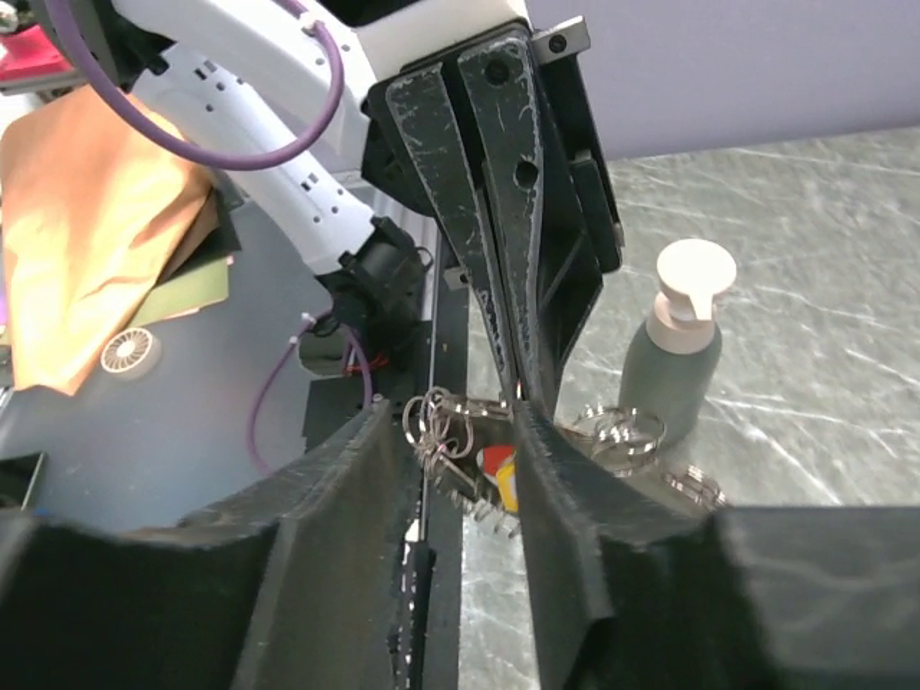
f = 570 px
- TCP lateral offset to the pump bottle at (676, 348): 15 centimeters right
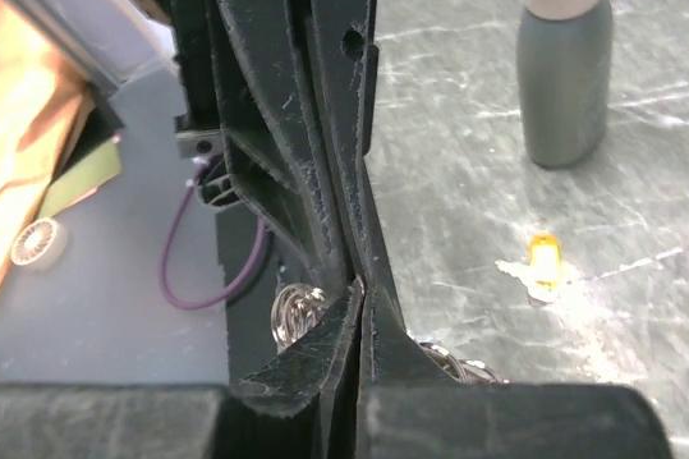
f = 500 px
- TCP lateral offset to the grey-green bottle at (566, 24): 12 centimeters right
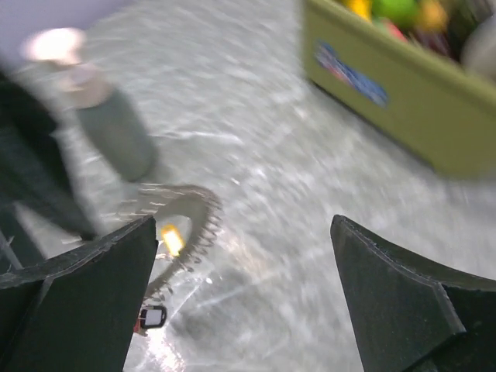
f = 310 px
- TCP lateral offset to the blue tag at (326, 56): 11 centimeters right
